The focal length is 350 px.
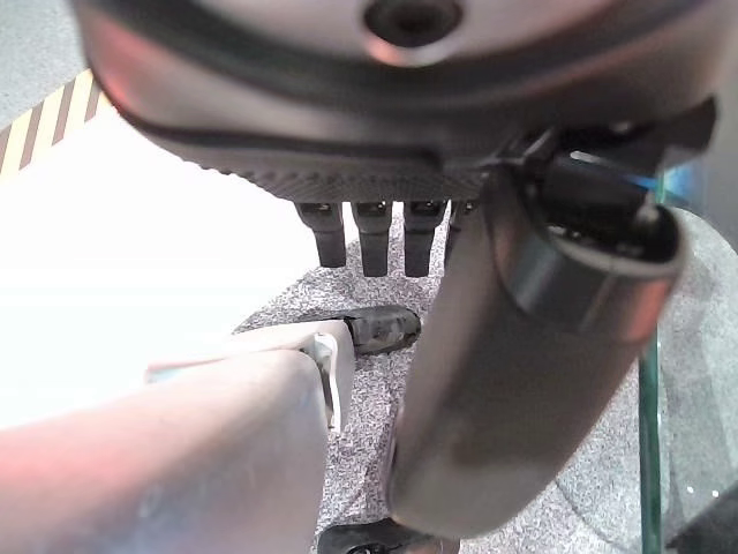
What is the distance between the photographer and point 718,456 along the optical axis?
51.2 centimetres

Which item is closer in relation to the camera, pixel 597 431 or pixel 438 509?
pixel 438 509

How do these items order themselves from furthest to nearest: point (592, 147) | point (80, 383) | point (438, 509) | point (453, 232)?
point (80, 383)
point (453, 232)
point (438, 509)
point (592, 147)

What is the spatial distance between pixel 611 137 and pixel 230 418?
0.106 metres

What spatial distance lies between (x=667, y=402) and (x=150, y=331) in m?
0.759

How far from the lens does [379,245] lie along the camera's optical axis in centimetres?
17.7

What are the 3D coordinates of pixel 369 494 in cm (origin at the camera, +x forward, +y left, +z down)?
(47.9, 2.4, 28.0)

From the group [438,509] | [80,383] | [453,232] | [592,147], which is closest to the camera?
[592,147]

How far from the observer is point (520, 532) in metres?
0.481

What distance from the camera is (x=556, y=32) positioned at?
40 millimetres

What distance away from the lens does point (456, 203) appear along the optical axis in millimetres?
122

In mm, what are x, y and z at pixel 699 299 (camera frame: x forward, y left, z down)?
(545, -491, 13)

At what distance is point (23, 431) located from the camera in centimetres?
6.5

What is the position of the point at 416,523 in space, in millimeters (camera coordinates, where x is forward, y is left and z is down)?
(91, -8, 60)

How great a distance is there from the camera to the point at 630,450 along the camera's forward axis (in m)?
0.508

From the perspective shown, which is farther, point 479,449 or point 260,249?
point 260,249

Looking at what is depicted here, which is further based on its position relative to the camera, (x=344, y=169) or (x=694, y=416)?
(x=694, y=416)

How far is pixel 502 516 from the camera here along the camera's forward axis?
8.0cm

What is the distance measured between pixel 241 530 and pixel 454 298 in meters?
0.076

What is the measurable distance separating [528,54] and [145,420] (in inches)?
3.91

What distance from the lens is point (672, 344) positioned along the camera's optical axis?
0.531m

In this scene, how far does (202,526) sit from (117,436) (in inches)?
0.97

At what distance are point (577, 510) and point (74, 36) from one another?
104.3cm
